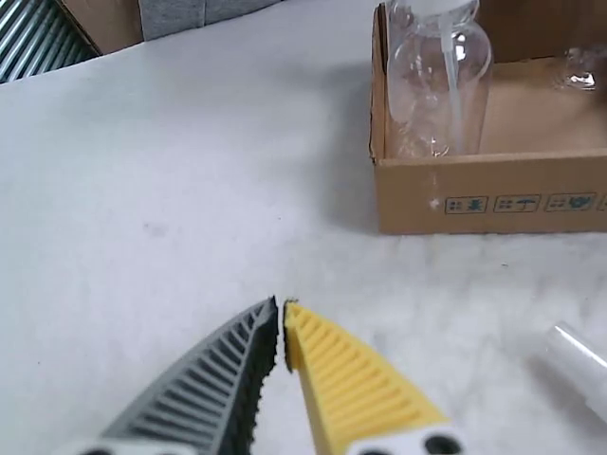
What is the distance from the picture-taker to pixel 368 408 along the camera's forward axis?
9.0cm

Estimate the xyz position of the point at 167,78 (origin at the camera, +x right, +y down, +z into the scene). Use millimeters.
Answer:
(-135, -149, 421)

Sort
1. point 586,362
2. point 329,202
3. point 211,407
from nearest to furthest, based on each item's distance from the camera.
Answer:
point 211,407 < point 586,362 < point 329,202

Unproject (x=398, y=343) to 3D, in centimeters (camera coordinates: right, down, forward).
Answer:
(4.7, 5.7, 21.7)

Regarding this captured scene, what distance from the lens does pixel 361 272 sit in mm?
245

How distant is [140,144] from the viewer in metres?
0.36

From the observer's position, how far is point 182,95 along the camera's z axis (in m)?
0.40

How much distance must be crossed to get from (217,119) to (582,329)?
29.6 cm

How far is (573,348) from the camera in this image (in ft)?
0.64

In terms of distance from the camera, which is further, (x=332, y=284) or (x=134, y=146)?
(x=134, y=146)

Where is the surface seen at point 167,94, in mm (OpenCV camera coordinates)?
(-130, -128, 404)

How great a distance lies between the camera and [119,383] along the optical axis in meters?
0.23

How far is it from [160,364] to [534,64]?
349 millimetres

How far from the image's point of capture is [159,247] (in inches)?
11.40

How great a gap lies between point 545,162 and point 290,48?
0.28 m

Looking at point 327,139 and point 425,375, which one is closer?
point 425,375

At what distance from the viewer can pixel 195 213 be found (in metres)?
0.30

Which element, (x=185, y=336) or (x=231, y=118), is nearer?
(x=185, y=336)

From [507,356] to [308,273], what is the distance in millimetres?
111

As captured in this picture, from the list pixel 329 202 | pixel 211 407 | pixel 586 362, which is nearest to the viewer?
pixel 211 407

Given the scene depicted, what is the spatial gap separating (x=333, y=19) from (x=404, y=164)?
0.907 ft

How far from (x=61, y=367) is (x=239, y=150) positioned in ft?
0.62

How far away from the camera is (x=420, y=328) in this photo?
0.717ft
